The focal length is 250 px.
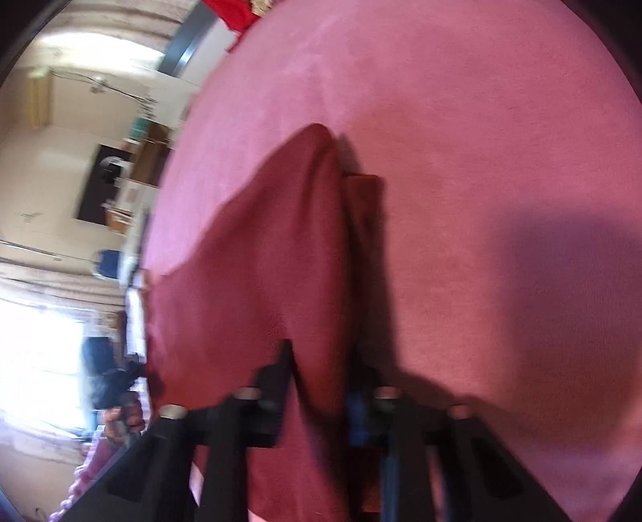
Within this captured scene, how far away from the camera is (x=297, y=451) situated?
4.05 inches

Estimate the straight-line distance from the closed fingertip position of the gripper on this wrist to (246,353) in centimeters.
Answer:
4.5

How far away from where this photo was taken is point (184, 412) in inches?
2.52

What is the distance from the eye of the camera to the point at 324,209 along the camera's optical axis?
0.332 feet

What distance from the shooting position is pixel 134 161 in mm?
1499

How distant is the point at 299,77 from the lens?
6.53 inches

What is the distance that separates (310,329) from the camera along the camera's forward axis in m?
0.099

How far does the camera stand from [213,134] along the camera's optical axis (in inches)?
12.77

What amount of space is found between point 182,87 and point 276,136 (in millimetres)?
1949

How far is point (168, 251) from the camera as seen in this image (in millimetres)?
383

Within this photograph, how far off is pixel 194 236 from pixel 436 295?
274 millimetres

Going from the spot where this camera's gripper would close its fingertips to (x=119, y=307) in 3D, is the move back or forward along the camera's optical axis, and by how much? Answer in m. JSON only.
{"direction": "forward", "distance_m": 1.322}

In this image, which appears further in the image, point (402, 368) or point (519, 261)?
point (402, 368)

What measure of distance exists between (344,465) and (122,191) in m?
2.179

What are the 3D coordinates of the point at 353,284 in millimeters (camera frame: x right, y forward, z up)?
(15, 96, -2)

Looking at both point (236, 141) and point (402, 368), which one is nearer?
point (402, 368)

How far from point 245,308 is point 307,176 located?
8.2 cm

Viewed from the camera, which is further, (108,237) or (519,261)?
(108,237)

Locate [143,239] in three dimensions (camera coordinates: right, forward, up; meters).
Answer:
(-1.058, 1.250, 0.243)

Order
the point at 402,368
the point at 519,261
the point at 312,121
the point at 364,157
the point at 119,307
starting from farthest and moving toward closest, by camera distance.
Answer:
the point at 119,307, the point at 312,121, the point at 364,157, the point at 402,368, the point at 519,261

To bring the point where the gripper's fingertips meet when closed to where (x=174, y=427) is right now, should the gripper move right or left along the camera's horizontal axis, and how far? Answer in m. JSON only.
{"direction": "left", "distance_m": 0.044}

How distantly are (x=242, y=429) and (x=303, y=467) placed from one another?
6.6 cm

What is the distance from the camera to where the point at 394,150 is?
9.3cm

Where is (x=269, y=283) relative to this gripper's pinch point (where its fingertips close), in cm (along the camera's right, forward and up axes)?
(-2.5, -0.1, 3.4)

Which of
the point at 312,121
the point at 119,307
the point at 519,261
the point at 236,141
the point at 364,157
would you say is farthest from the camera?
the point at 119,307

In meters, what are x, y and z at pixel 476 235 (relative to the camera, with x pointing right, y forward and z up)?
(0.051, 0.067, 0.014)

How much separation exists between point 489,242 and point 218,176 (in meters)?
0.263
